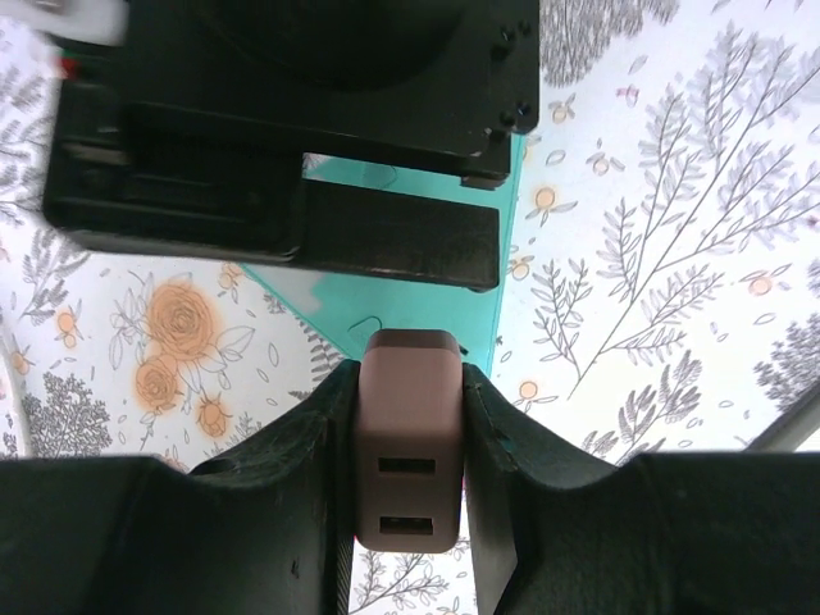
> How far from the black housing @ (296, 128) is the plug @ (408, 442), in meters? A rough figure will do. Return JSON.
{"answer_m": 0.07}
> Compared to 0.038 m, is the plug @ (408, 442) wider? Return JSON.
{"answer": false}
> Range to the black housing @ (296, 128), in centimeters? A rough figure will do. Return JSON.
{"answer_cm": 9}
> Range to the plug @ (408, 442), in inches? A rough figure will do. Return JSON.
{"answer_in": 4}
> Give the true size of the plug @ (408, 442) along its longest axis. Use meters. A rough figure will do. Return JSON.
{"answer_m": 0.06}
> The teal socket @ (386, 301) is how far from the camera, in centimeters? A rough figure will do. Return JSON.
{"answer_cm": 21}
